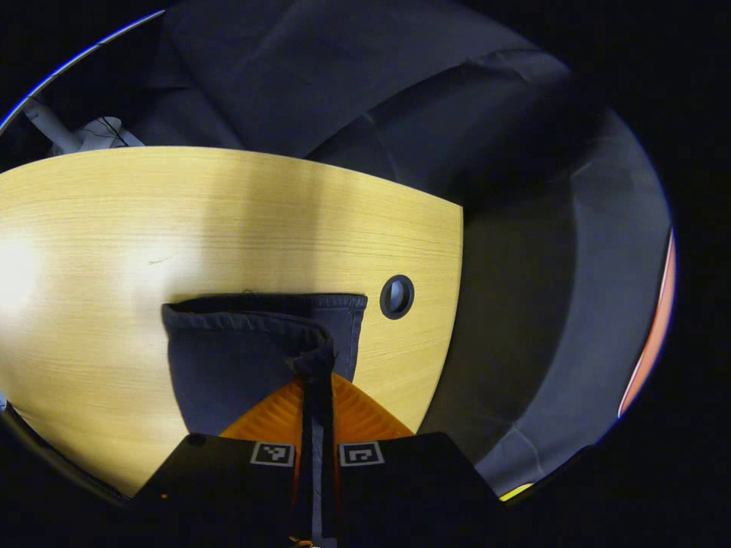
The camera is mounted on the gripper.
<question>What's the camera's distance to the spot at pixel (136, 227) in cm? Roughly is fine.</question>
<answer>The depth is 14 centimetres.</answer>
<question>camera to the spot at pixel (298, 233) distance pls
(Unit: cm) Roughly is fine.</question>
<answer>Approximately 23 centimetres.</answer>
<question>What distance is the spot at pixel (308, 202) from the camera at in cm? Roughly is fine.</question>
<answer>That's 23 centimetres.</answer>
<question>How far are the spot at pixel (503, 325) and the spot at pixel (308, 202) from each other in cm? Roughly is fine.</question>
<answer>I'd say 29 centimetres.</answer>
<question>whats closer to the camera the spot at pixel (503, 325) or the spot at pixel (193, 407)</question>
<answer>The spot at pixel (193, 407) is closer to the camera.</answer>
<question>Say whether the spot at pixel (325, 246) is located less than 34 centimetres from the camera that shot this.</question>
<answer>yes</answer>
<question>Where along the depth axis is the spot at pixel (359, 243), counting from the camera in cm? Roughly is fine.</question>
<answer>27 centimetres.</answer>
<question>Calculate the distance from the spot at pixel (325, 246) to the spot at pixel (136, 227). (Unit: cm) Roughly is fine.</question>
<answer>Estimated: 19 centimetres.</answer>
